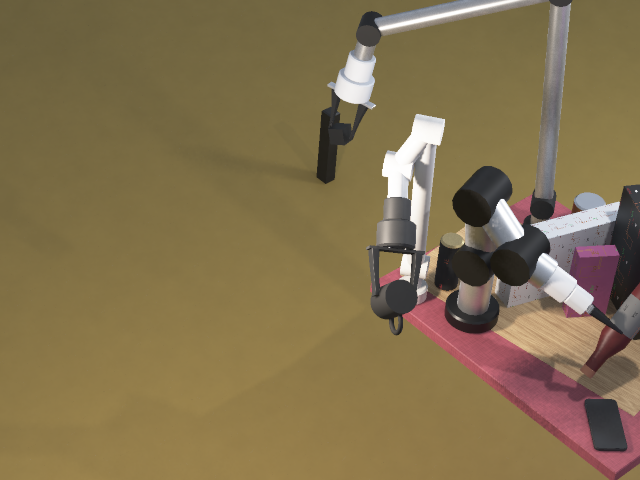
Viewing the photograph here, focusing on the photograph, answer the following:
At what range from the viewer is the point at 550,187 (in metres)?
3.62

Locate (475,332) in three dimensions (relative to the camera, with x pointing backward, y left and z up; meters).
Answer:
(-3.451, -0.339, -0.201)

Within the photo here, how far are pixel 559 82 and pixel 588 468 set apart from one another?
43.39 inches

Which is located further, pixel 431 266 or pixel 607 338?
pixel 431 266

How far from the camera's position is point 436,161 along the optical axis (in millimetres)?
4979

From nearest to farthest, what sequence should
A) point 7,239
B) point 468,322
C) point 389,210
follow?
point 389,210
point 468,322
point 7,239

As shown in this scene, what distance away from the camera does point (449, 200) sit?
15.852ft

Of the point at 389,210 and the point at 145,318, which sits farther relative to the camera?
the point at 145,318

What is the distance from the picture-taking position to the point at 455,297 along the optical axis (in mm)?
3493

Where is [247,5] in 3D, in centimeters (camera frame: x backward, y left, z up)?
(-561.5, 25.7, 83.1)

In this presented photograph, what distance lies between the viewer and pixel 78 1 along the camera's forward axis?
556.5 centimetres

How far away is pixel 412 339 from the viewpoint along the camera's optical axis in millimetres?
4349

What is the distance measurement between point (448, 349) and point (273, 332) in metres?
0.98

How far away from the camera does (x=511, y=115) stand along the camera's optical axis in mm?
5198

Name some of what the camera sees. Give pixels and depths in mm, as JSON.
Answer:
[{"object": "block", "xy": [340, 133], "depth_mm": 3648}, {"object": "box", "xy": [594, 274], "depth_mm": 3442}]

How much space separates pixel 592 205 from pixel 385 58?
188.1cm

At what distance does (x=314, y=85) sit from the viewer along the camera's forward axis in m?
5.26

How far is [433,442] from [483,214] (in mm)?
988
